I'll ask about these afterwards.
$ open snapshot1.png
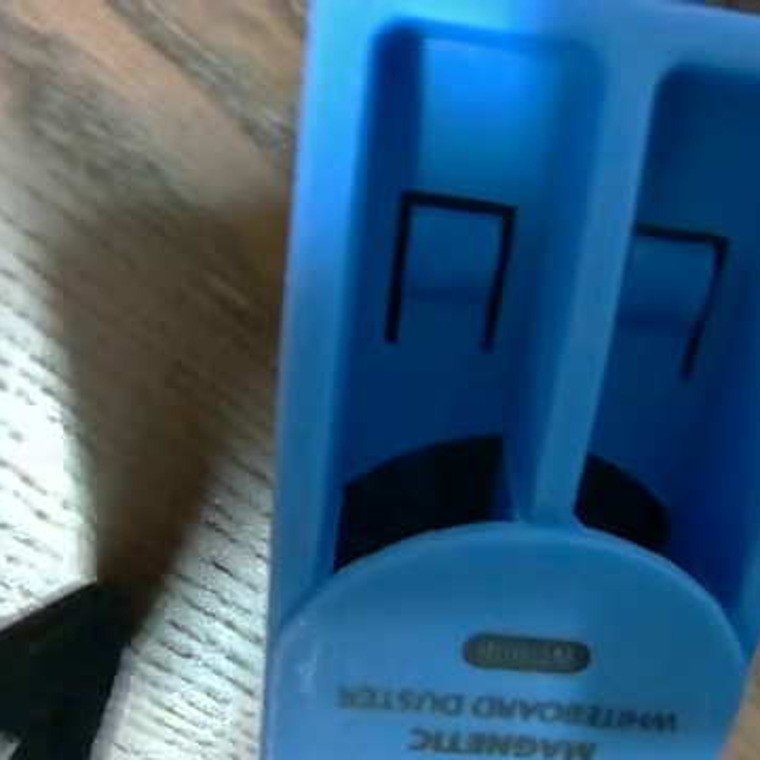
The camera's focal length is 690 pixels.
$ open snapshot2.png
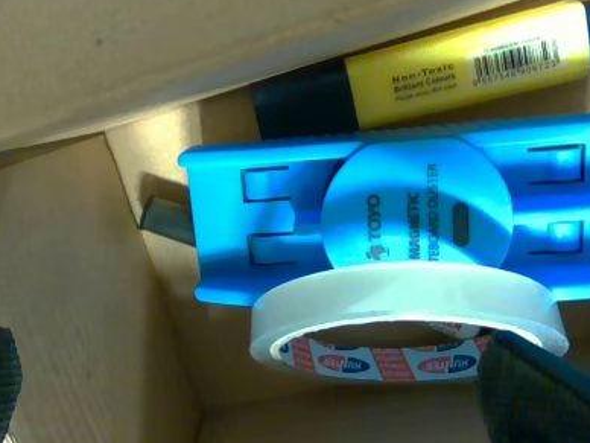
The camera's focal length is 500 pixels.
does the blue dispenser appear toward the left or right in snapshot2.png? right
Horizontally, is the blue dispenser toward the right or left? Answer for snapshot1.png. right
